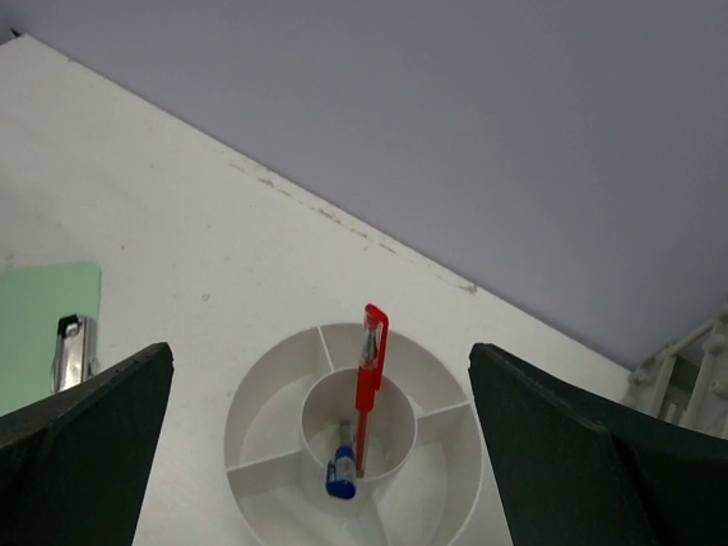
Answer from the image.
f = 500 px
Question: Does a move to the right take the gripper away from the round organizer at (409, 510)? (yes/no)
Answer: No.

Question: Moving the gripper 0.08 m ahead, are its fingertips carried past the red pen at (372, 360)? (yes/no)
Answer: Yes.

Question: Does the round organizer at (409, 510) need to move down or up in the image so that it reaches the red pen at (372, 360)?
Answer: up

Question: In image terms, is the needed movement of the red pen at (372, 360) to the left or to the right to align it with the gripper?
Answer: left

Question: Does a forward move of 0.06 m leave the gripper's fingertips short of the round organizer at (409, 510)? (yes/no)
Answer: No.

